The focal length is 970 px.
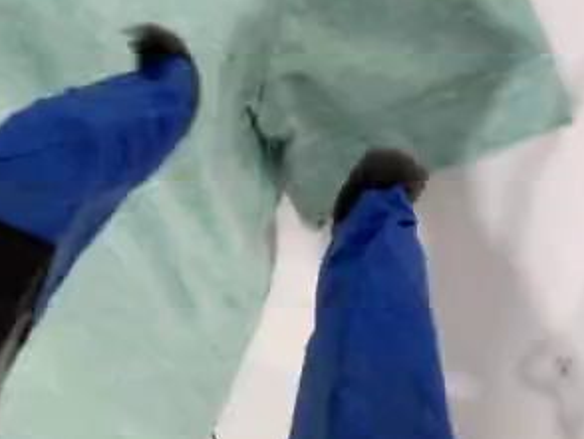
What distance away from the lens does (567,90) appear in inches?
10.60

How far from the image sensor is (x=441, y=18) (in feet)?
0.881

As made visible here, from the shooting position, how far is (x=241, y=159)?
30.2 centimetres

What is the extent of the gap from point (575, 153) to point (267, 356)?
0.413 ft

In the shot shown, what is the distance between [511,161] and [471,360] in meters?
0.066

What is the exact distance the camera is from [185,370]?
350mm

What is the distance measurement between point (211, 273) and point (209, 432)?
0.067 m

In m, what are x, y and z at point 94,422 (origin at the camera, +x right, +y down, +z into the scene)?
(-0.074, 0.077, 0.370)

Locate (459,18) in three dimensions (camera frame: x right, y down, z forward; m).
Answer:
(0.046, -0.055, 0.267)

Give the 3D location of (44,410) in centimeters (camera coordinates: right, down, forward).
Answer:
(-9.3, 7.2, 37.4)

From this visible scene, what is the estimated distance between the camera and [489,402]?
30.8 centimetres

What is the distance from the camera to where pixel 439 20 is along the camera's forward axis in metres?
0.269

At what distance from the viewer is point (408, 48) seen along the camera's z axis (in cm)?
27.4

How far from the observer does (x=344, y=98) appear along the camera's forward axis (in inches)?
11.11

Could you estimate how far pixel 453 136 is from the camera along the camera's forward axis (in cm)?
28.1

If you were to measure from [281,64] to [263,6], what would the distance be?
0.017 m

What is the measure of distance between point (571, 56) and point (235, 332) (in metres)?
0.145
